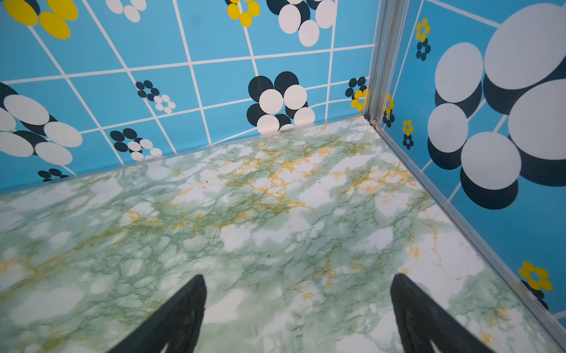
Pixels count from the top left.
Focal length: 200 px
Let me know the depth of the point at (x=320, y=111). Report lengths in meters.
0.504 meters

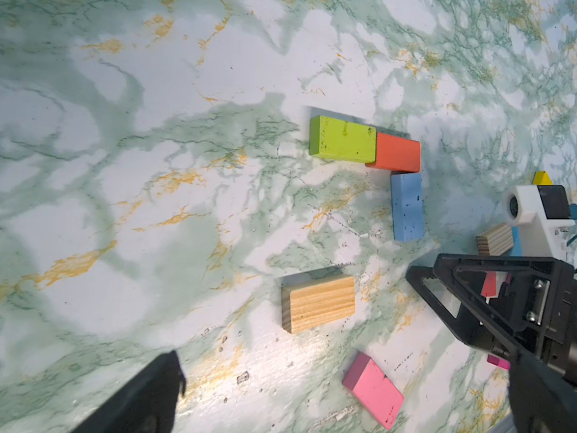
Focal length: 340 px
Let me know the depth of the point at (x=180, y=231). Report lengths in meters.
0.234 meters

